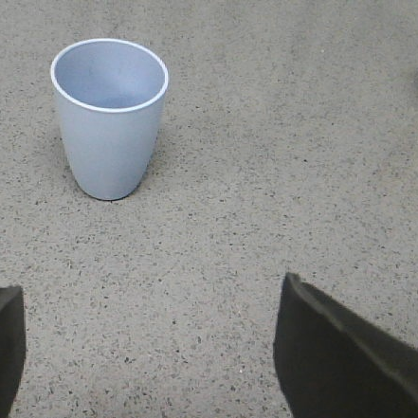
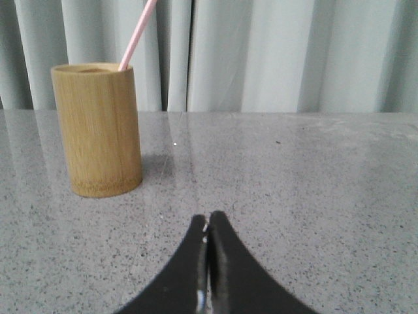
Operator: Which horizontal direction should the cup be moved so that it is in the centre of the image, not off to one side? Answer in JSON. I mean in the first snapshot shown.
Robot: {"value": "right"}
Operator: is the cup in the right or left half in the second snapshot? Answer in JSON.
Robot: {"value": "left"}
